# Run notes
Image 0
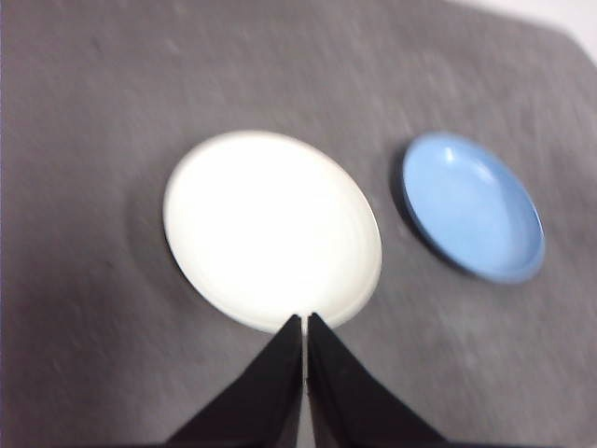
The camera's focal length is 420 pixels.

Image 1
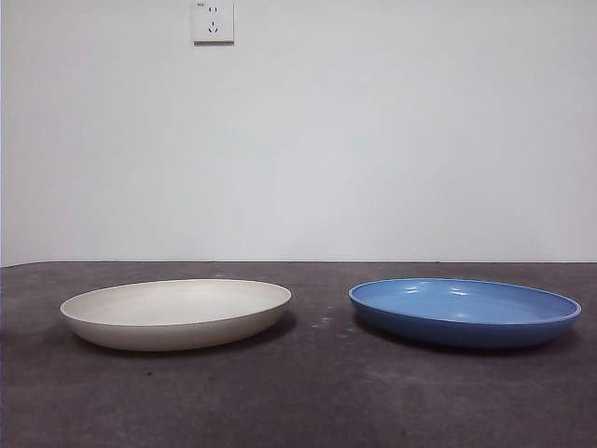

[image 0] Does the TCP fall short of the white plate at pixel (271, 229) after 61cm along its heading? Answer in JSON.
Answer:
{"value": false}
